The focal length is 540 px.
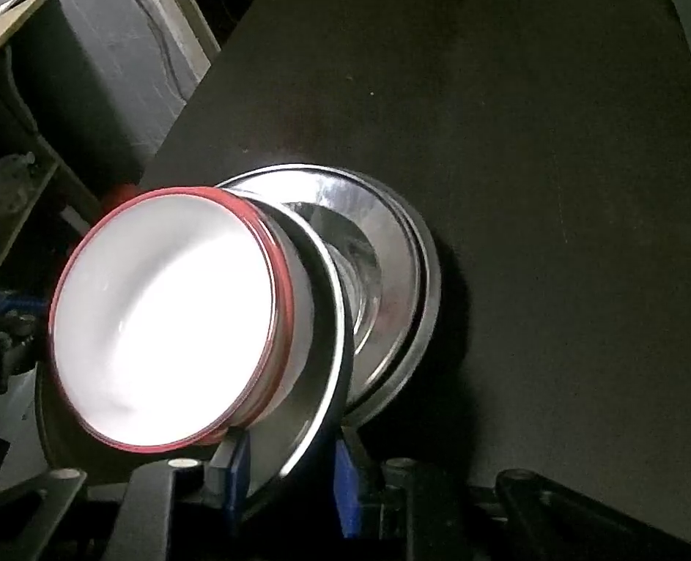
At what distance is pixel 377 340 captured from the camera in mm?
234

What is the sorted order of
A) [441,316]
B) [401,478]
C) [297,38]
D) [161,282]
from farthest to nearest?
1. [297,38]
2. [441,316]
3. [161,282]
4. [401,478]

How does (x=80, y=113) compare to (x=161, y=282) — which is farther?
(x=80, y=113)

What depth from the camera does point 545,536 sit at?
0.065 m

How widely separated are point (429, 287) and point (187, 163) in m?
0.235

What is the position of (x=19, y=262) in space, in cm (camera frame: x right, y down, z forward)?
(-79.4, -5.2, 116.5)

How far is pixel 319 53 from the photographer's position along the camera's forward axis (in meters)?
0.426

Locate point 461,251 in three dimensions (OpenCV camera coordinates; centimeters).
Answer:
(6.2, -1.6, 28.9)

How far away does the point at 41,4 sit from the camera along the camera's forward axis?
870 mm

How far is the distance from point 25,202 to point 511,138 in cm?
114.7

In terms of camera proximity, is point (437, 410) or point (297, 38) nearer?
point (437, 410)

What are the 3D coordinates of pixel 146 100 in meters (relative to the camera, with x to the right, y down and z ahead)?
(-0.437, -0.410, 1.120)

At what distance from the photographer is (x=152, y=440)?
131mm

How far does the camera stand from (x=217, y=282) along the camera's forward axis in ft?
0.499

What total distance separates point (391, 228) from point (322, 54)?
0.240 m

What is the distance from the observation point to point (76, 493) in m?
0.072

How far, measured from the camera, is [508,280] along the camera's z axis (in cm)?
27.2

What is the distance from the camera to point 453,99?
1.170 ft

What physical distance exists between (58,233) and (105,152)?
0.813ft

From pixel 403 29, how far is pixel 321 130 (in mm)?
132

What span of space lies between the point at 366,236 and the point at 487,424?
10.4 centimetres

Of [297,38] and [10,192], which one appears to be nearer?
[297,38]

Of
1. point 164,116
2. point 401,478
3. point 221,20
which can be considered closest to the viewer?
point 401,478
